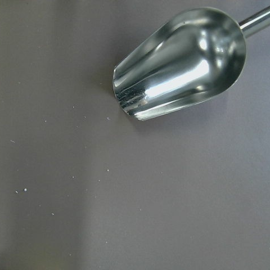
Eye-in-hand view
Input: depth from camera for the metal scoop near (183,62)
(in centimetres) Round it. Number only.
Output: 30
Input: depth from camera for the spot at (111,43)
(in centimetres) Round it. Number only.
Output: 31
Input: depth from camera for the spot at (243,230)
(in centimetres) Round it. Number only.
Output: 32
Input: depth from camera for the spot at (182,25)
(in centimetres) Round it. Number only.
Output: 29
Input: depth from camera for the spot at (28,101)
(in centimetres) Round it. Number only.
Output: 31
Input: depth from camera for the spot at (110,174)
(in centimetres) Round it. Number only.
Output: 31
